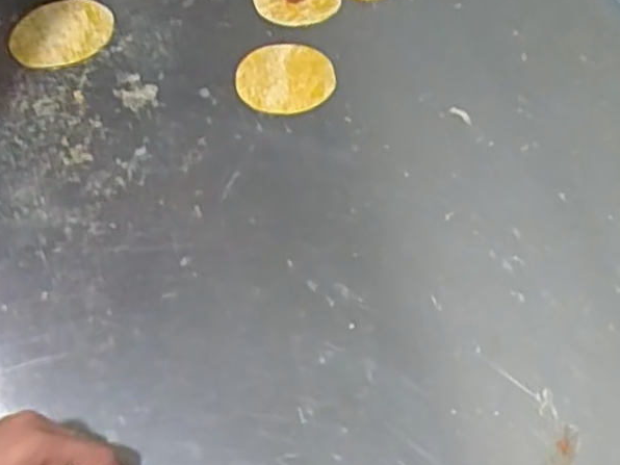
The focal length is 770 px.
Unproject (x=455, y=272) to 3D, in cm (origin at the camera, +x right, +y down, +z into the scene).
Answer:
(10.8, 2.9, 56.0)

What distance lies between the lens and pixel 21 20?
73.0 cm

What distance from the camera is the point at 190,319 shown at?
56.7cm

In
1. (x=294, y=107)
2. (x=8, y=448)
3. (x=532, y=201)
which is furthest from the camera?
(x=294, y=107)

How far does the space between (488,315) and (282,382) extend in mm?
151

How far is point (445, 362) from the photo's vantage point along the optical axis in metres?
0.526

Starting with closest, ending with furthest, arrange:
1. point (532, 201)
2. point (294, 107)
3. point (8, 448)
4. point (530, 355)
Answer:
point (8, 448) < point (530, 355) < point (532, 201) < point (294, 107)

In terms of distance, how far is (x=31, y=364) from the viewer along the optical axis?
55.8cm

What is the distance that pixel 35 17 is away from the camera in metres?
0.730

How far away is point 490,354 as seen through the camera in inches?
20.65

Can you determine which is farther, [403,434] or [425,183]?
[425,183]

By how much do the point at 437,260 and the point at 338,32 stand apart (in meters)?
0.262

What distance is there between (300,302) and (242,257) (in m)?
0.060

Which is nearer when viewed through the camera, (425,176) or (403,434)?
(403,434)

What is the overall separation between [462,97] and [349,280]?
198 mm

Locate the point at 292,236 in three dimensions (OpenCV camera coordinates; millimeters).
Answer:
(-11, 3, 598)

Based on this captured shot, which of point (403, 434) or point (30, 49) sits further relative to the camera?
point (30, 49)

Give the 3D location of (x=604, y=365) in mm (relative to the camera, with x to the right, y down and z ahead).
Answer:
(202, 92, 508)

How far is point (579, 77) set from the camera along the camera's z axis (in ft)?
2.142

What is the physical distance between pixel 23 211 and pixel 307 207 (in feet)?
0.722

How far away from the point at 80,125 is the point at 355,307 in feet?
0.944

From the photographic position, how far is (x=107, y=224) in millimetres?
621

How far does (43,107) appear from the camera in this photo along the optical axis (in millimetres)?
684
